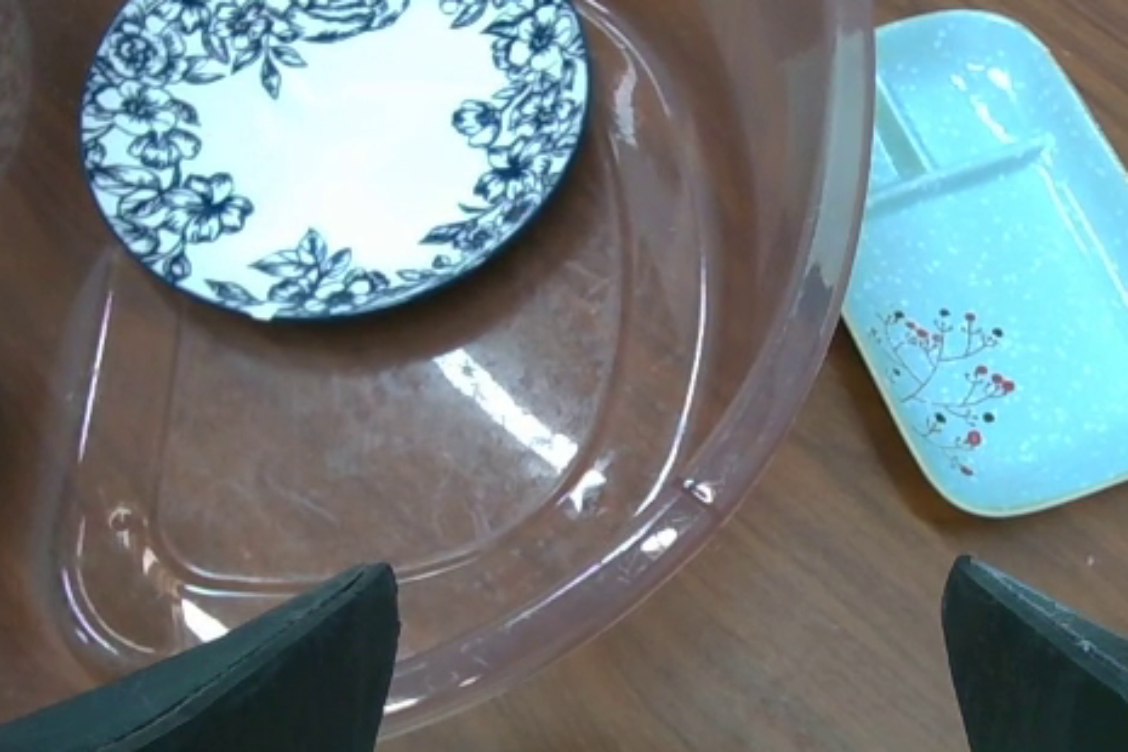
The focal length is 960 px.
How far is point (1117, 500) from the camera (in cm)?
37.3
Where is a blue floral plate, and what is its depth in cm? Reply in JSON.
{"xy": [335, 103], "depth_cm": 41.6}
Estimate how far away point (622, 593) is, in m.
0.204
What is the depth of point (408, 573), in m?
0.364
